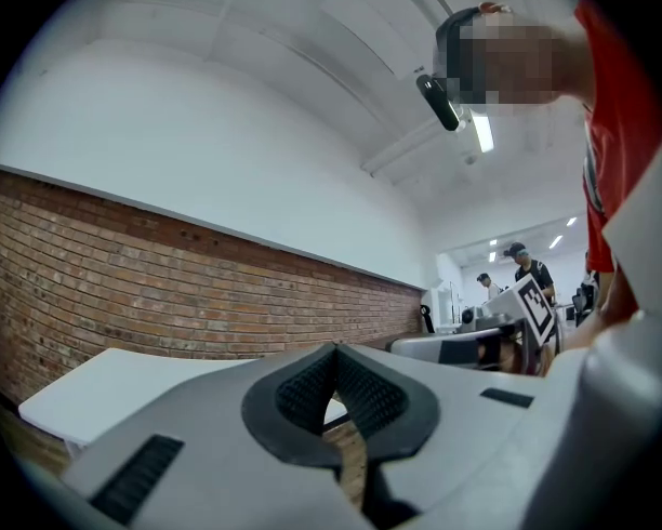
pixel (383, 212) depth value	204 cm.
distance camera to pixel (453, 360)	10 cm.
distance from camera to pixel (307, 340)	113 cm.
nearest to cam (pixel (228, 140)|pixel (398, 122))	Pixel (228, 140).
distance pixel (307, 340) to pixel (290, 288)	40 cm.
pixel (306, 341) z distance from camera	112 cm.
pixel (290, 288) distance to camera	113 cm.
